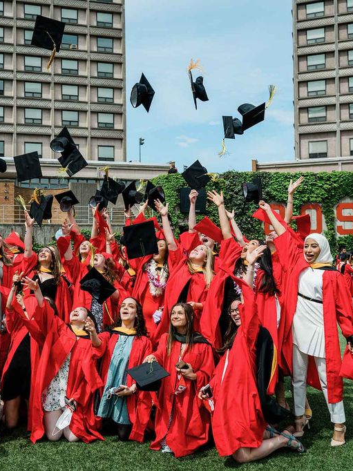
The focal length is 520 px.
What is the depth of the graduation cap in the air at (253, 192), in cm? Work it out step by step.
Edges: (255, 177), (255, 203)
Real span ≈ 40.7 cm
Span in pixels = 203 - 177 = 26 px
Depth = focal length × real span / span in pixels = 520 × 40.7 / 26 = 814.0 cm
